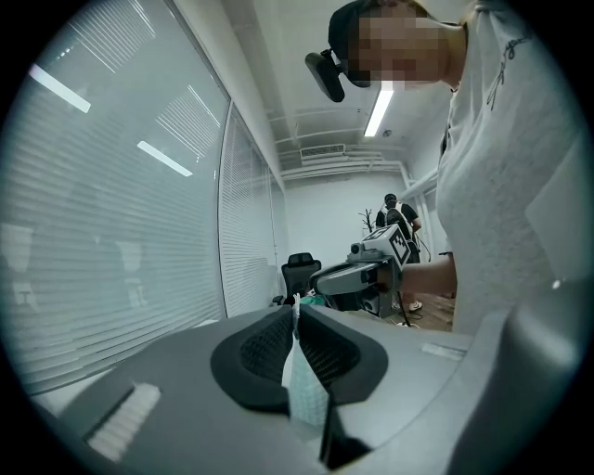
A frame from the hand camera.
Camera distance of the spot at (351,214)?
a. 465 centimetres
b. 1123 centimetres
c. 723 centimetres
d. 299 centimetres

d.

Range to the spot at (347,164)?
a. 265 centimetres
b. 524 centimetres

a.

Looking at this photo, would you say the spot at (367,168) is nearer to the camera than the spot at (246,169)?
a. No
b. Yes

a.

